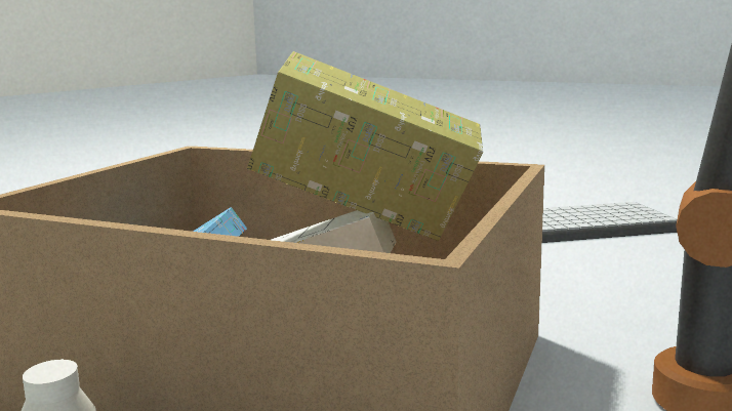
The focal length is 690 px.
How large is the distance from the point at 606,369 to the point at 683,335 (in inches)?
3.69

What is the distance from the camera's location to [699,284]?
513 mm

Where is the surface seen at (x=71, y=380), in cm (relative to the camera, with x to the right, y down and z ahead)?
(-17.4, 10.3, 40.6)

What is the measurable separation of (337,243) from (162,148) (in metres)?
1.364

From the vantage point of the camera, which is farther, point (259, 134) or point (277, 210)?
point (277, 210)

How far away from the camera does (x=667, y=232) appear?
993 mm

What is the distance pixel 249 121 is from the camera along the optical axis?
234.6 cm

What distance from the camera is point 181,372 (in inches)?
18.20

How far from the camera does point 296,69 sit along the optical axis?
556 millimetres

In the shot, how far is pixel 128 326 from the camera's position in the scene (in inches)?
18.57

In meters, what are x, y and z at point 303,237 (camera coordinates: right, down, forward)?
(-0.054, 0.027, 0.599)

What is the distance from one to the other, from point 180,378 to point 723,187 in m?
0.399

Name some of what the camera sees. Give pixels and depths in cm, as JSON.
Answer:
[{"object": "bottle", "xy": [55, 407], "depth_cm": 40.1}, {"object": "box", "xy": [365, 146], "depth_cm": 55.9}]

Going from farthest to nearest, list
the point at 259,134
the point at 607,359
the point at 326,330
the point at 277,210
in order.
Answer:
1. the point at 277,210
2. the point at 607,359
3. the point at 259,134
4. the point at 326,330

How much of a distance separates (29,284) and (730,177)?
1.666ft

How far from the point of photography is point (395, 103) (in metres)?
0.571

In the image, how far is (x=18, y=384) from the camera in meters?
0.532

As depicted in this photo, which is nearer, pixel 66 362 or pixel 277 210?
pixel 66 362
